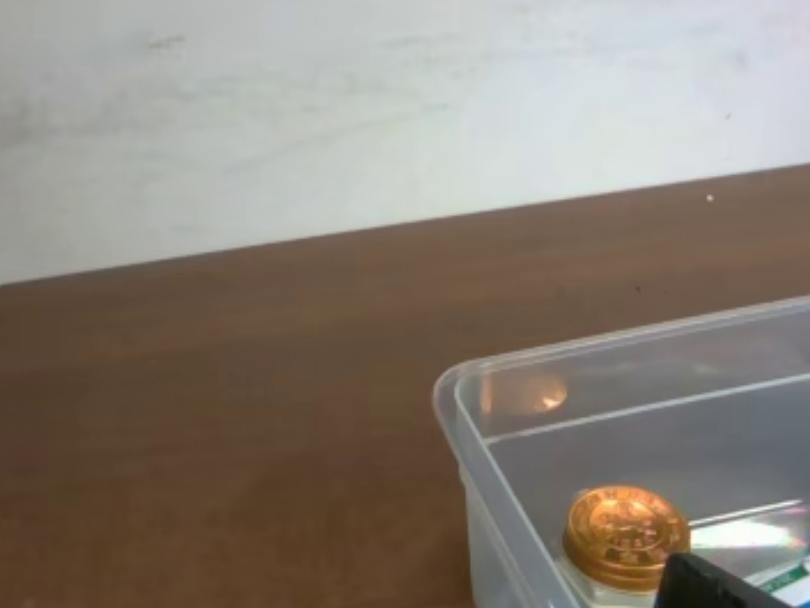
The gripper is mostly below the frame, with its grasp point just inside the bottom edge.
How far off are the gripper fingertips from the container at pixel <792, 411>?

approximately 27.1 cm

